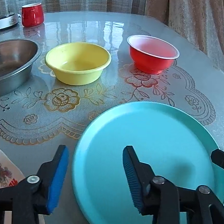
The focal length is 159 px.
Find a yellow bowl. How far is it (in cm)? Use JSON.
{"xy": [78, 64], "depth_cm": 31.8}
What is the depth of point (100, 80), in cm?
29.1
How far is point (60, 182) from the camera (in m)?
0.088
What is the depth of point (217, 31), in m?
0.801
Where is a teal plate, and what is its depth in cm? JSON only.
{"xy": [150, 159], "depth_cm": 17.9}
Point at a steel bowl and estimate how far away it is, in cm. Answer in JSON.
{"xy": [0, 66], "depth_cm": 29.9}
